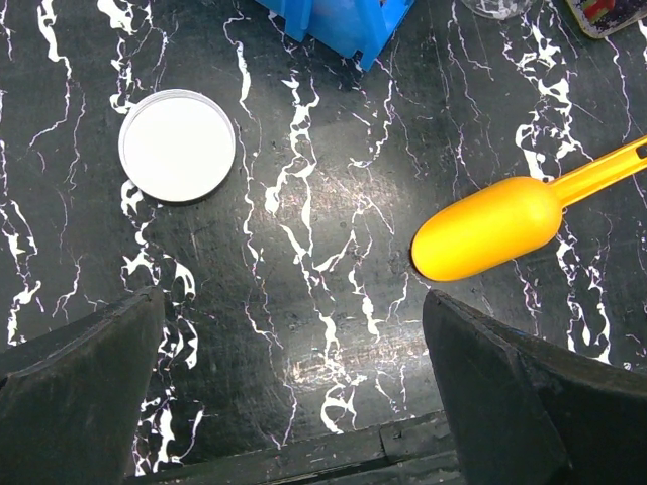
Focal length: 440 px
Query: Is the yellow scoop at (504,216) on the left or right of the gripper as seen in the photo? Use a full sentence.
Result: In the photo, the yellow scoop at (504,216) is found to the right of the gripper.
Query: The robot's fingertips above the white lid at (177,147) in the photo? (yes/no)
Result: No.
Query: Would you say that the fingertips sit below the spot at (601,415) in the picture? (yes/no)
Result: No.
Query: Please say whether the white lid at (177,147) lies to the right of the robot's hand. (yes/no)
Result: No
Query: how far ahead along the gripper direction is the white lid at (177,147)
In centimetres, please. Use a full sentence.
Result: Measured along the approach axis, the fingertips are short of the white lid at (177,147) by 18.7 cm.
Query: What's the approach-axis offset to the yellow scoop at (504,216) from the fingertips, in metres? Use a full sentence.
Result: Ignoring sideways offset, the yellow scoop at (504,216) is ahead of the fingertips along the gripper's axis by 0.137 m.
